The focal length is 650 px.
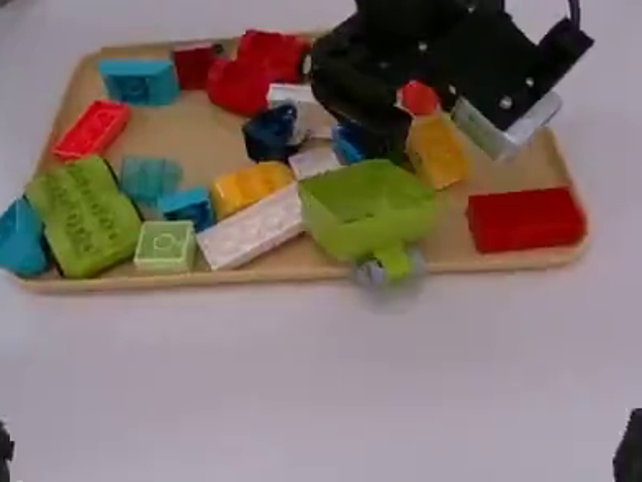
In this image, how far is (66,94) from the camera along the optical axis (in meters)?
0.528

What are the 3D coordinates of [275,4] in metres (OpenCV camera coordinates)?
(-0.045, -0.235, 0.628)

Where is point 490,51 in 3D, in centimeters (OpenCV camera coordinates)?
(8.8, -9.9, 33.2)

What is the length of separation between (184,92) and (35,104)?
13.0cm

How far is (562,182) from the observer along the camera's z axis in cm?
44.6

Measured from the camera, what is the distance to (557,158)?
45.7cm

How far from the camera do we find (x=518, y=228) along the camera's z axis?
396mm

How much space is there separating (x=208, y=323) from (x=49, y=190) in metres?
0.148

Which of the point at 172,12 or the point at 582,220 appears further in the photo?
the point at 172,12

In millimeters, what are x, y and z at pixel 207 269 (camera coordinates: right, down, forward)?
(-72, 18, 406)

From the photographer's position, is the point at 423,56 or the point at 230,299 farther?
the point at 230,299

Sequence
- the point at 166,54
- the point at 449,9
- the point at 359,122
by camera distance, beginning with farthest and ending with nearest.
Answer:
the point at 166,54, the point at 359,122, the point at 449,9

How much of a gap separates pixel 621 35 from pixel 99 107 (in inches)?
18.07

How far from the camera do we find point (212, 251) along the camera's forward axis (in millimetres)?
404

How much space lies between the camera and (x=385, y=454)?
0.334 metres

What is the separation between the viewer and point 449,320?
1.260 ft

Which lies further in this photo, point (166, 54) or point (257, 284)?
point (166, 54)

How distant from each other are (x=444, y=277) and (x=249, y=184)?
142mm

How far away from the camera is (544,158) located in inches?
18.26

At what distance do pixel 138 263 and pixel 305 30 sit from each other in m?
0.308

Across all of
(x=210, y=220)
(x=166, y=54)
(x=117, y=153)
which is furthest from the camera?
(x=166, y=54)

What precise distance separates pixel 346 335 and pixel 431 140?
0.526ft

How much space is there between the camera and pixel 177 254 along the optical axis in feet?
1.307
